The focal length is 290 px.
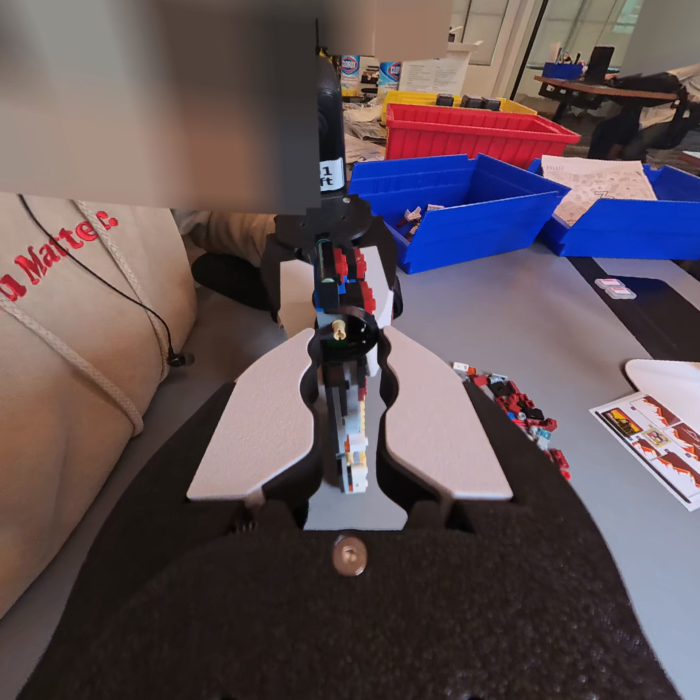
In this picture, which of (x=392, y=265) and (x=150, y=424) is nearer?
(x=392, y=265)

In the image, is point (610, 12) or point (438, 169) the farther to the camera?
point (610, 12)

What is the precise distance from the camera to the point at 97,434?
220 mm

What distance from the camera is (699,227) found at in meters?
0.477

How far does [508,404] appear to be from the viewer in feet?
0.956

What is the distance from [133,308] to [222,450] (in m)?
0.245

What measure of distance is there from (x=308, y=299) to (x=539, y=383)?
27.6 centimetres

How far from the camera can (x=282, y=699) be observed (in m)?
0.036

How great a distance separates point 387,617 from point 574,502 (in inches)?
1.80

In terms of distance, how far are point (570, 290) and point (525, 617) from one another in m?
0.529

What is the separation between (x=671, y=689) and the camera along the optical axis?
0.040m

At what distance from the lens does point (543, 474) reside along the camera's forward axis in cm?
6.7

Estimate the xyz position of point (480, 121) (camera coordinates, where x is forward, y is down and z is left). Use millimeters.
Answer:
(820, -638, -365)

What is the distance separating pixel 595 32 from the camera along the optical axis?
381.8 cm

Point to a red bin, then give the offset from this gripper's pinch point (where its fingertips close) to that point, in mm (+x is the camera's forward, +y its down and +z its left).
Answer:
[473, 132], offset (492, -462, -269)

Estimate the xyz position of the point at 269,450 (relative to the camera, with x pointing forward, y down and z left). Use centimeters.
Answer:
(7.2, 2.5, 2.0)

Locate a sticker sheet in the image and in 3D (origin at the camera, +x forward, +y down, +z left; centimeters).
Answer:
(659,435), at (28.0, 8.2, -29.5)

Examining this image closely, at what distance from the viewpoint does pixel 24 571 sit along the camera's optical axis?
0.180m
